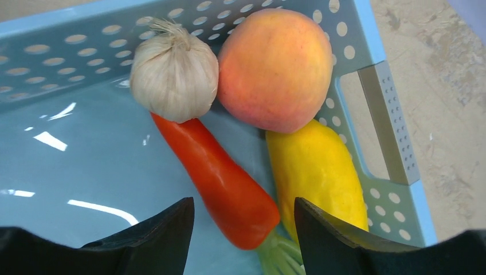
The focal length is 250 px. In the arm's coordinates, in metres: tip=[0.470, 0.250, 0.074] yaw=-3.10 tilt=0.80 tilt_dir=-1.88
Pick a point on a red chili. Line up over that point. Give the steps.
Red chili: at (240, 204)
Where the gripper would land: (236, 197)
Offset right in the image ~ 0.003 m
Offset up in the image ~ -0.005 m
Image right, in the arm's axes = (cos(yaw), sin(yaw)) = (cos(-3.10), sin(-3.10)) = (-0.999, -0.042)
Image up, in the arm's axes = (-sin(yaw), cos(yaw)) = (0.042, -0.999)
Move = offset right * image right + offset up * image up = 0.003 * (-0.999, -0.042) + (-0.005) * (0.042, -0.999) = (-0.003, 0.005) m
Target = tip + move = (0.470, 0.250) + (-0.003, 0.005) = (0.467, 0.255) m
Distance to move = sqrt((-0.003)**2 + 0.005**2) = 0.006 m
Lined up to begin with (within 0.02 m)? 0.006 < 0.02, so yes
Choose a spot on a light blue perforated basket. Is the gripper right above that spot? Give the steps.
Light blue perforated basket: at (93, 175)
Where the gripper would land: (236, 197)
Offset right in the image ~ -0.089 m
Offset up in the image ~ 0.013 m
Image right, in the arm's axes = (cos(yaw), sin(yaw)) = (cos(-3.10), sin(-3.10)) = (-0.999, -0.042)
Image up, in the arm's axes = (-sin(yaw), cos(yaw)) = (0.042, -0.999)
Move = offset right * image right + offset up * image up = -0.089 * (-0.999, -0.042) + 0.013 * (0.042, -0.999) = (0.089, -0.009) m
Target = tip + move = (0.470, 0.250) + (0.089, -0.009) = (0.559, 0.241) m
Distance to move = sqrt(0.089**2 + (-0.009)**2) = 0.089 m
Lined up (within 0.02 m)? 0.089 >= 0.02, so no
